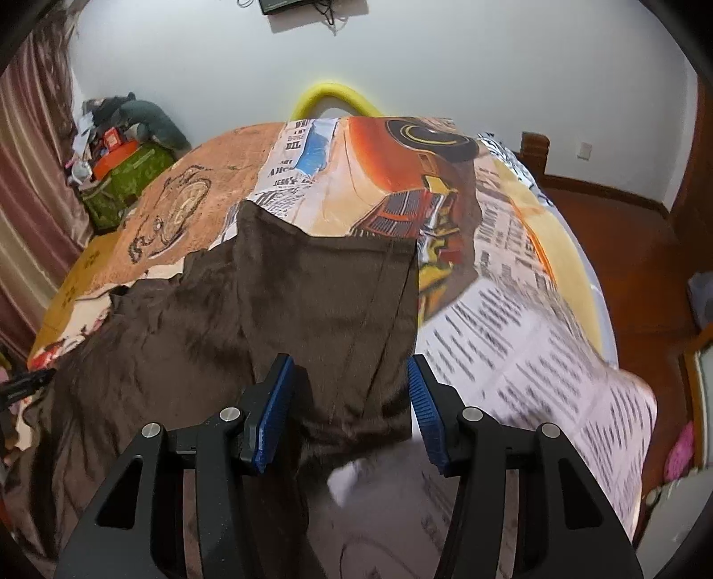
depth from camera for the spot at (328, 68) 34.2 inches
If you measured straight from the spot at (272, 279) to the spot at (554, 184) with a ruler, what would you get? 60.7 inches
Is the spot at (361, 147) more distant from the camera than 10 inches? Yes or no? yes
How far does the spot at (564, 416) sit from the spot at (533, 174)? 25.9 inches
Guess how far the spot at (554, 184) is from the lens. 41.1 inches
